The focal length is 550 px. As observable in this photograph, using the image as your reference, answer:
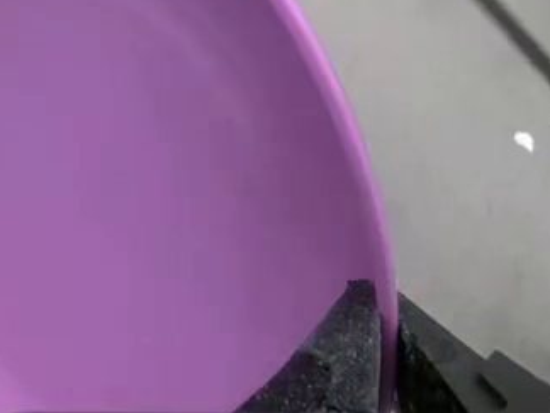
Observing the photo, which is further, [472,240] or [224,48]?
[472,240]

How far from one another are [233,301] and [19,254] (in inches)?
3.05

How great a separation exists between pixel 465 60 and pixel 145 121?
1.52 metres

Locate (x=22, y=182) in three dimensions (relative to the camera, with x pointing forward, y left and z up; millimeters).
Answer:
(168, 74, 7)

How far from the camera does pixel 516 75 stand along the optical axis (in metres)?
1.49

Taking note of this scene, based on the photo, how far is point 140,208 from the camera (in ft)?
0.49

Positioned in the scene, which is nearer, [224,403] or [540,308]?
[224,403]

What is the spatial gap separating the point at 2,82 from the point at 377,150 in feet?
4.11

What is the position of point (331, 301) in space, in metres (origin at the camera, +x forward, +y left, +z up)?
(0.122, -0.013, -0.021)

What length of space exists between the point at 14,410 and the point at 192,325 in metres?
0.08

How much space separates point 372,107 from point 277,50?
1.34 metres

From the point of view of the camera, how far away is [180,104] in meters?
0.13

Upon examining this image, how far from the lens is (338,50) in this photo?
57.84 inches

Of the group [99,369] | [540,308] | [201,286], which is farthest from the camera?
[540,308]

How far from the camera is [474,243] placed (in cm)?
128.2

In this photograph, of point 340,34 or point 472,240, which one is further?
point 340,34

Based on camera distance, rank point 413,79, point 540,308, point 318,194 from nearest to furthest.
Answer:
point 318,194
point 540,308
point 413,79

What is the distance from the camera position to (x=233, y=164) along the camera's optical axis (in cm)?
13.1

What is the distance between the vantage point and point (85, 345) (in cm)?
17.3

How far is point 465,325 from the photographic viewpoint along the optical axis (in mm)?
1201

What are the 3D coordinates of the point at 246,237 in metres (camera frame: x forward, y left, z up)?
(0.135, 0.006, -0.007)

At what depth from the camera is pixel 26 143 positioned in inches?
6.40

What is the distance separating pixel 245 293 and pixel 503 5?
5.632ft
